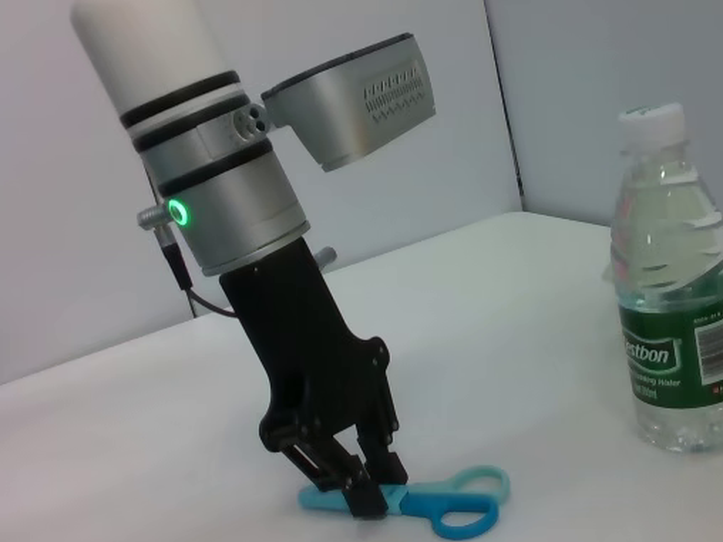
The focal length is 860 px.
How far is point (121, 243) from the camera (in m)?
0.865
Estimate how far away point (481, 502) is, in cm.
44.3
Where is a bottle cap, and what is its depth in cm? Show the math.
Pixel: (652, 128)
Edges: (625, 133), (683, 121)
Size in the image = √((683 − 625)² + (133 − 121)²) = 59 px
Actual size ≈ 2.8 cm
Distance = focal length × actual size ÷ size in the image = 860 × 2.8 ÷ 59 = 40.8 cm
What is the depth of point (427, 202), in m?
1.015
